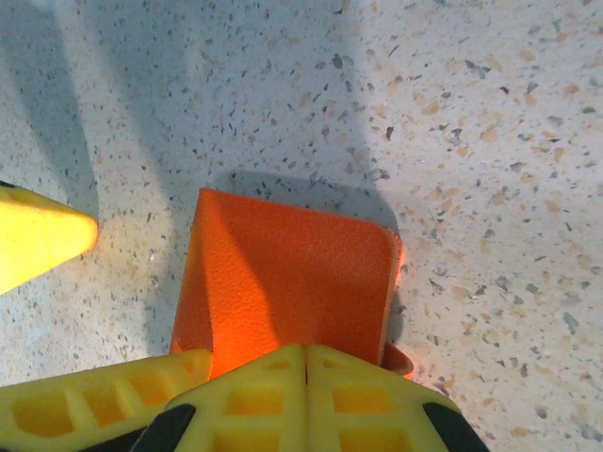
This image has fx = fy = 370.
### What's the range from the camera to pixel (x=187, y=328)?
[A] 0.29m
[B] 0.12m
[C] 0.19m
B

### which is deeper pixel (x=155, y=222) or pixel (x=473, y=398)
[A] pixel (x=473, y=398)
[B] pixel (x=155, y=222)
B

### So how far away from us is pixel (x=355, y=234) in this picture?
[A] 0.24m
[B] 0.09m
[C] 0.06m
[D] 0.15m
B

